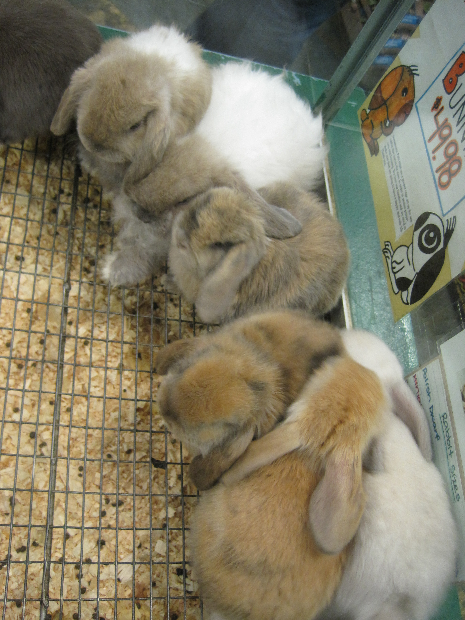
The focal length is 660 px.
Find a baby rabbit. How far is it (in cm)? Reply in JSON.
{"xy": [181, 108], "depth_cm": 54.3}
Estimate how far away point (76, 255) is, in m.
0.56
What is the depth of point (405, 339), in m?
0.48
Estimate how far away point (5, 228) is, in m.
0.55
